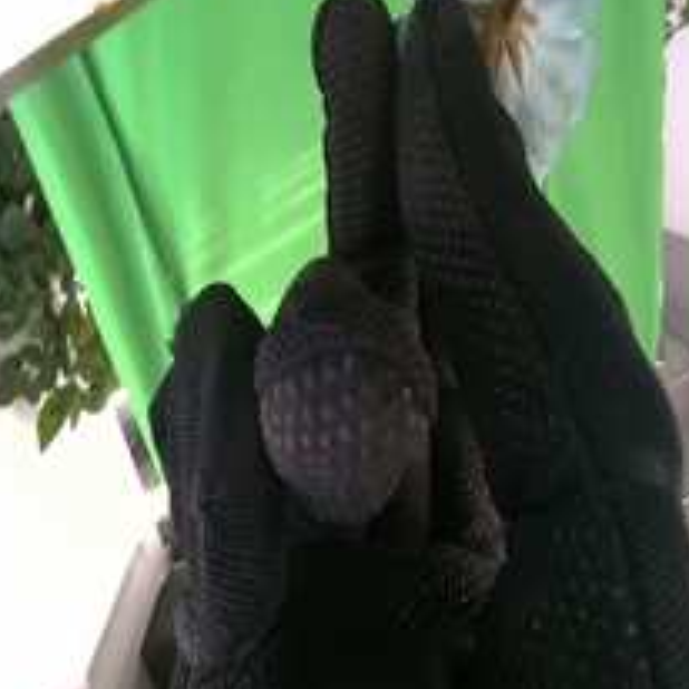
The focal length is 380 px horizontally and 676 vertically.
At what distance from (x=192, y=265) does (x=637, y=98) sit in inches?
55.63

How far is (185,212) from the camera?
47.92 inches

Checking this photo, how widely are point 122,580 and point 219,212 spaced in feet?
9.21

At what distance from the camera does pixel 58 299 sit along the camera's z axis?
2585 mm

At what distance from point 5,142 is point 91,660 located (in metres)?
2.10

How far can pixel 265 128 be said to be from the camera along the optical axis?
1.17 meters

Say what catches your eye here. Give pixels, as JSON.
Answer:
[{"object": "pale blue flower", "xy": [550, 58]}]

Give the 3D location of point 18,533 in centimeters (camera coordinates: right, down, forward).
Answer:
(-221.1, 72.1, 251.2)

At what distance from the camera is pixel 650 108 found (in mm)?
1119

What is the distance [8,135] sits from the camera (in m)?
2.32

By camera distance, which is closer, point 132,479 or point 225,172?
point 225,172

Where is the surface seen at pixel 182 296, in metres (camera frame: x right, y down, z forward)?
(-0.556, -0.094, 1.278)

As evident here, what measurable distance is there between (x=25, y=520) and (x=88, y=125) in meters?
2.24

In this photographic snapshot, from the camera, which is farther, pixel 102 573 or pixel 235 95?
pixel 102 573

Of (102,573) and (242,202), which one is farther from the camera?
(102,573)

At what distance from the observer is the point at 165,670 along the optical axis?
326.7cm

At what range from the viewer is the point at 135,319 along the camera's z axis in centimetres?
127.5

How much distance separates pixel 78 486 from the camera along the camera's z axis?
9.335 ft
